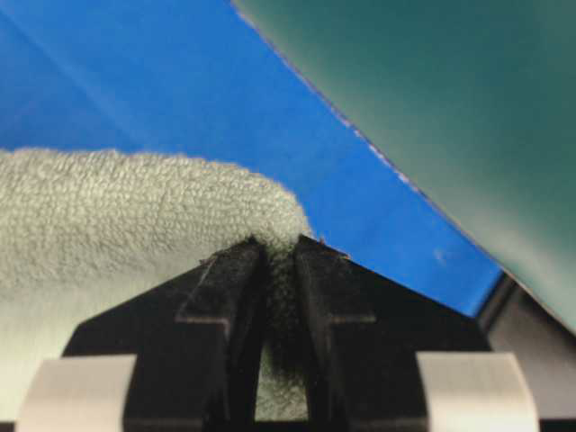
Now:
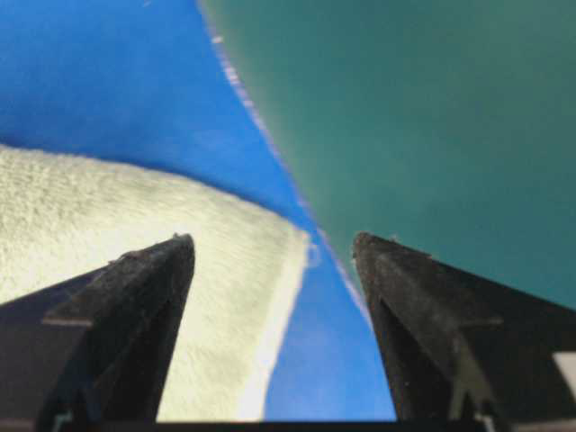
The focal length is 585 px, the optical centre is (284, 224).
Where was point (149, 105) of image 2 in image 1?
out of view
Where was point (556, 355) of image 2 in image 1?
on the gripper
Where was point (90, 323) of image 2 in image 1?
on the gripper
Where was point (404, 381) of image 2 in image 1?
on the gripper
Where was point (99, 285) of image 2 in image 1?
on the gripper
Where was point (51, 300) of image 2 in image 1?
on the gripper
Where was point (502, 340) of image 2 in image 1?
on the gripper
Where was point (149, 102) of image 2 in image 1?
out of view
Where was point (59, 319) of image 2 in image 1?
on the gripper
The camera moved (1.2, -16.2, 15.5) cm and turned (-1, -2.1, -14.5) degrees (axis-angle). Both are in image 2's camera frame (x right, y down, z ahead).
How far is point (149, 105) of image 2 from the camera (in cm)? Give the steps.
In image 1: out of view, so can't triangulate
Depth ≈ 26.6 cm
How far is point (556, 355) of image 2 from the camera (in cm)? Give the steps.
In image 1: it moves with the camera, so can't triangulate
Depth ≈ 8.0 cm
